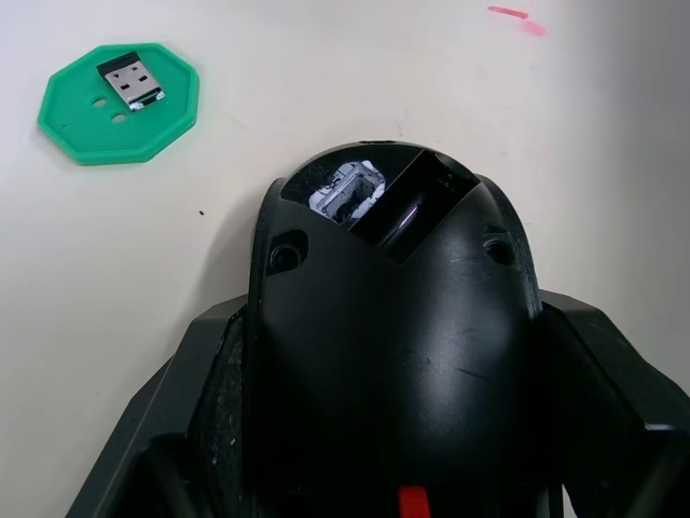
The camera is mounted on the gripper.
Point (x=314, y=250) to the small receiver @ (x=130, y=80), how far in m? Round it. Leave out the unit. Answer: 0.10
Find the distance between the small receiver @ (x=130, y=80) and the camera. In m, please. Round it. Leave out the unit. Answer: 0.14
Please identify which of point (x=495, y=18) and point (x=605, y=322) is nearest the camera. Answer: point (x=605, y=322)
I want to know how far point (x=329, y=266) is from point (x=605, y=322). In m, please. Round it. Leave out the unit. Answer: 0.05
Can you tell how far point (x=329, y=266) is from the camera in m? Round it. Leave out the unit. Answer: 0.08
